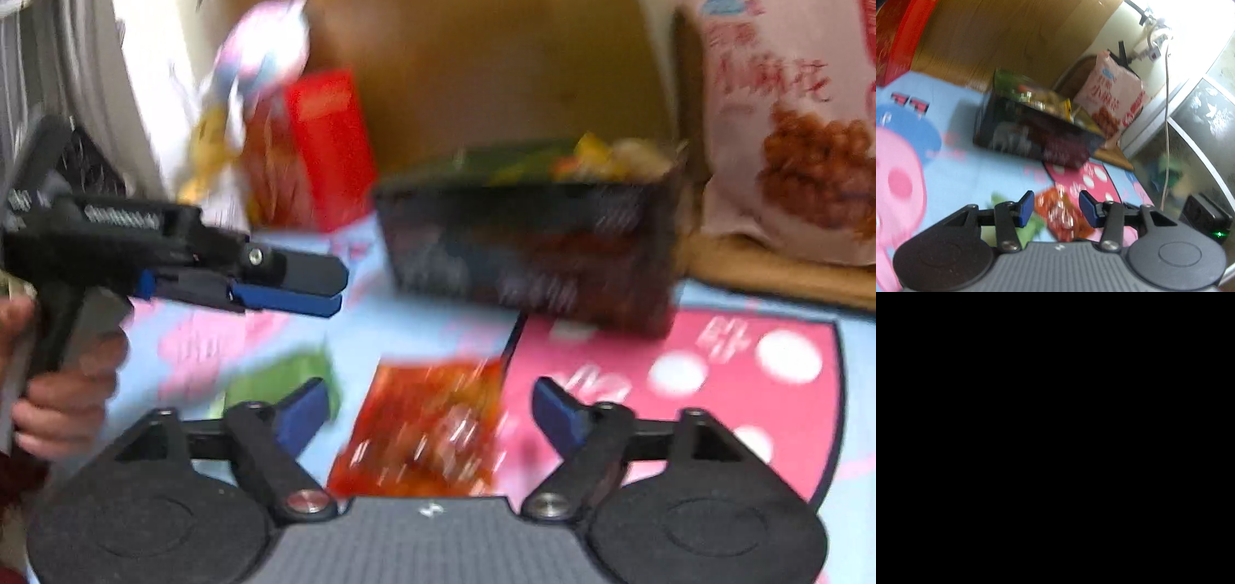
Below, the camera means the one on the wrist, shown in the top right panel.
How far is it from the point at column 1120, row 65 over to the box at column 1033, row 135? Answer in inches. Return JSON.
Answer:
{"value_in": 14.7}
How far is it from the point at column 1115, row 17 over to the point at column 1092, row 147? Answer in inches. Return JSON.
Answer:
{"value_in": 13.8}
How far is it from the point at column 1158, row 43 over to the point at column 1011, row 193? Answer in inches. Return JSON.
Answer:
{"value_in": 21.0}
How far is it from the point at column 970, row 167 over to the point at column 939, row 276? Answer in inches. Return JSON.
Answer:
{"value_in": 6.3}
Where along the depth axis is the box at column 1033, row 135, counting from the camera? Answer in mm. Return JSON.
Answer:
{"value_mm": 227}
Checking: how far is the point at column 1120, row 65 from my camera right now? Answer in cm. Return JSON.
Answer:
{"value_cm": 43.2}
